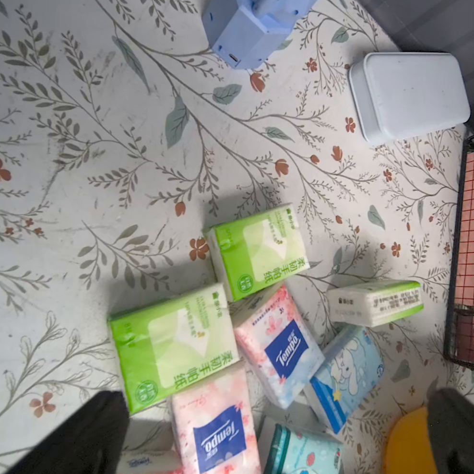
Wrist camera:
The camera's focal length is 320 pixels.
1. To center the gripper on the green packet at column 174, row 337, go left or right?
left
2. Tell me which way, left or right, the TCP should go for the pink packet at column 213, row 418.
left
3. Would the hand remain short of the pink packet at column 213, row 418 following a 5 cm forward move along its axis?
Yes.
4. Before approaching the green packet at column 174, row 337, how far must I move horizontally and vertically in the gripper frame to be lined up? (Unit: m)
left: 0.060 / down: 0.061
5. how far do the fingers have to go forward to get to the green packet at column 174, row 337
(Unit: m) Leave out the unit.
0.086
